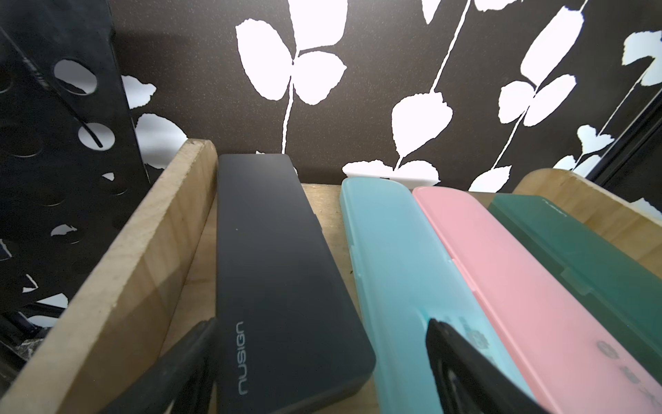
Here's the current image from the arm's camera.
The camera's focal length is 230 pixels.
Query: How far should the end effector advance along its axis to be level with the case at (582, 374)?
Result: ~0.006 m.
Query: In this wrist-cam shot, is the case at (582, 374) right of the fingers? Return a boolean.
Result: True
